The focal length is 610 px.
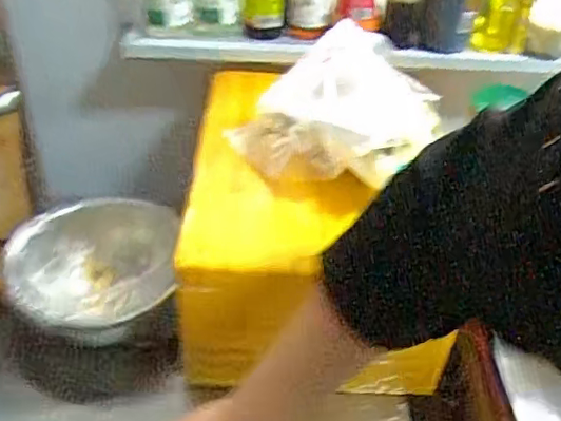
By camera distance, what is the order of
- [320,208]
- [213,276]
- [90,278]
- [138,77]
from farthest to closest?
[138,77] > [90,278] > [320,208] > [213,276]

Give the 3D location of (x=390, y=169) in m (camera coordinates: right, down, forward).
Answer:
(0.114, -0.043, 0.625)

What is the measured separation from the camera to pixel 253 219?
2.114ft

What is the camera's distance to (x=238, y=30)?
86.4cm

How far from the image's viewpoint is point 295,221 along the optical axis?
2.119ft

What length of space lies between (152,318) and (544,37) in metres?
0.676

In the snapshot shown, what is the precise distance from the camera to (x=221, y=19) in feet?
2.837

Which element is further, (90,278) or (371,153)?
(90,278)

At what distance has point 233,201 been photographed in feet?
2.164

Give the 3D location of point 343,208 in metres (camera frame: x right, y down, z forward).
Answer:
(0.067, -0.002, 0.647)

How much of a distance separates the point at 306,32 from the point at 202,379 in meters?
0.503

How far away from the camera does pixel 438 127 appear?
65.6 cm

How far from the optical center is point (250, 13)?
85.4cm

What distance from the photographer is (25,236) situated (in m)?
0.760

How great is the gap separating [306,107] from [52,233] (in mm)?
413

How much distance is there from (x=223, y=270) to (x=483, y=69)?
51.7 centimetres

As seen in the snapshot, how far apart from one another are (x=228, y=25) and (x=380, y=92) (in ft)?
1.075

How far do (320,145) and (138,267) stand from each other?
0.384 meters

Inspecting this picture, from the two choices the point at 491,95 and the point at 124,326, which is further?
the point at 491,95

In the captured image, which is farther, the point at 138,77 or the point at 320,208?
the point at 138,77

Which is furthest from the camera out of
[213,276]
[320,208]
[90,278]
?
[90,278]

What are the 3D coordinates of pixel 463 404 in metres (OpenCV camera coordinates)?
(0.220, 0.233, 0.727)

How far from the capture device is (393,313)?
1.447ft
